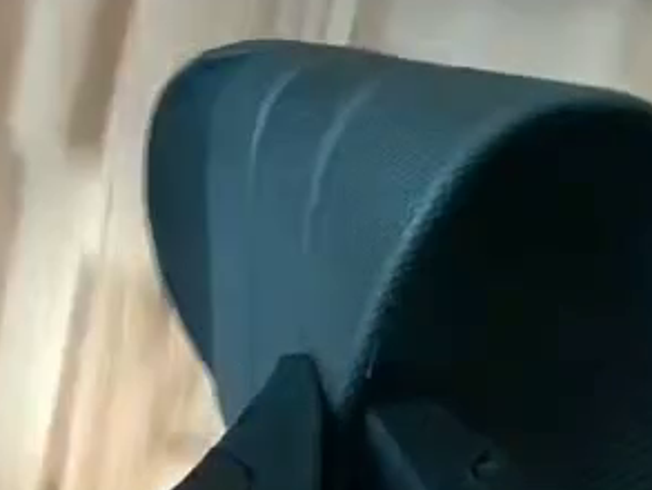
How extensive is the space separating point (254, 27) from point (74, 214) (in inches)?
4.24

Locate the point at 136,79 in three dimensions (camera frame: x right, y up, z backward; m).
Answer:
(-0.078, 0.068, -0.293)

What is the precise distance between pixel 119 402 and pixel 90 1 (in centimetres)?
16.8

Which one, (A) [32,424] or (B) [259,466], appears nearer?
(B) [259,466]

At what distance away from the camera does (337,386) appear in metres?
0.092

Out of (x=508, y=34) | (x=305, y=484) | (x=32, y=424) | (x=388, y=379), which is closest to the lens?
(x=305, y=484)

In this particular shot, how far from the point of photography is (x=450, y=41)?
28.0cm

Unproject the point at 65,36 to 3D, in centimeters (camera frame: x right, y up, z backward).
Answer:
(-10.8, 8.6, -29.5)

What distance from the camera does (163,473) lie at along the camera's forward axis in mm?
303

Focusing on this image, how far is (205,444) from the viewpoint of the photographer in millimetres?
300

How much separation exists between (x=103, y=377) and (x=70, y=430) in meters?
0.030

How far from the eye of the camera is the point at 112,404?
303 millimetres

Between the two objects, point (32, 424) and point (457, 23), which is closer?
point (457, 23)

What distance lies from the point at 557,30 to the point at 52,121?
0.669 ft

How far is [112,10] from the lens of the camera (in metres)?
0.292

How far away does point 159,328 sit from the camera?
299 mm

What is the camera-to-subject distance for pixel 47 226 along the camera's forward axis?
30.1 cm

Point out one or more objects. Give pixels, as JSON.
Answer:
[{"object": "black slide", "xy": [564, 286]}]
